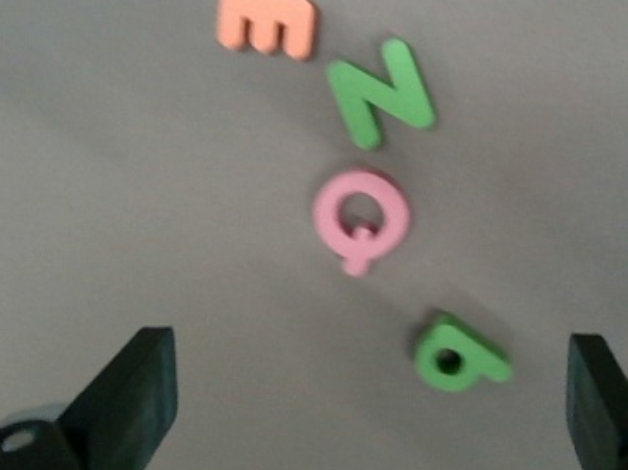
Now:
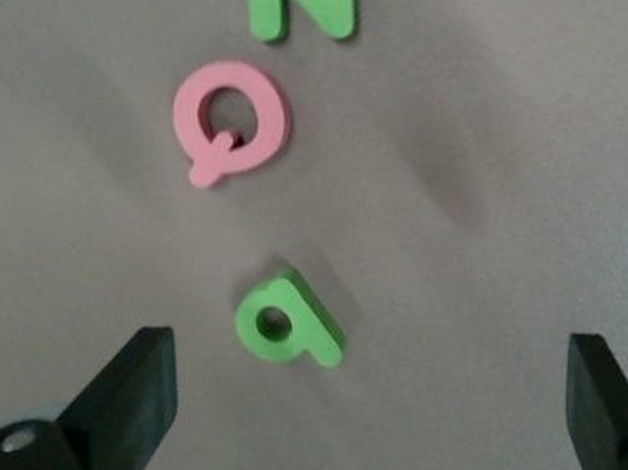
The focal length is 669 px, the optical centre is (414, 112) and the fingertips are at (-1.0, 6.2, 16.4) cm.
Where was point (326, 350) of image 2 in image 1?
[495, 368]
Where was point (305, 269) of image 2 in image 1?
[458, 311]
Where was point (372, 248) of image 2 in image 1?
[505, 278]
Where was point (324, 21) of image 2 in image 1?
[409, 118]
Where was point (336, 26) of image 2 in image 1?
[419, 119]
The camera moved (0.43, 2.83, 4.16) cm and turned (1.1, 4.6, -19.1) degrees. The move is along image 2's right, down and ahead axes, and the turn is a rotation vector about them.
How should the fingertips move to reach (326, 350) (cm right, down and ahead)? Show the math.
In image 1: (495, 368)
Lens distortion: small
Without the rotation = (495, 368) rotated by (-1.1, -4.6, 19.1) degrees = (352, 386)
Shift in y = 386 − 350 = 36 px
Pixels from centre = 386 − 112 = 274 px
Depth = (focal length × move down − pixels from centre × move ahead) / shift = (669 × 2.83 − 274 × 4.16) / 36 = (1893.27 − 1139.84) / 36 = 753.43 / 36 = 20.9 cm
Right of the camera = (x − centre x) × depth / focal length = (326 − 414) × 20.9 / 669 = -2.7 cm
Down from the camera = (y − centre y) × depth / focal length = (350 − 112) × 20.9 / 669 = 7.4 cm
From the fingertips = (right, down, depth) − fingertips = (-2.7, 7.4, 20.9) − (-1.0, 6.2, 16.4) = (-1.7, 1.2, 4.5) cm
Between the fingers? no
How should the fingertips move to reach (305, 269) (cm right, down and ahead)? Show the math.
In image 1: (458, 311)
Lens distortion: small
Without the rotation = (458, 311) rotated by (-1.1, -4.6, 19.1) degrees = (335, 320)
Shift in y = 320 − 269 = 51 px
Pixels from centre = 320 − 112 = 208 px
Depth = (focal length × move down − pixels from centre × move ahead) / shift = (669 × 2.83 − 208 × 4.16) / 51 = (1893.27 − 865.28) / 51 = 1027.99 / 51 = 20.2 cm
Right of the camera = (x − centre x) × depth / focal length = (305 − 414) × 20.2 / 669 = -3.3 cm
Down from the camera = (y − centre y) × depth / focal length = (269 − 112) × 20.2 / 669 = 4.7 cm
From the fingertips = (right, down, depth) − fingertips = (-3.3, 4.7, 20.2) − (-1.0, 6.2, 16.4) = (-2.3, -1.5, 3.8) cm
Between the fingers? no
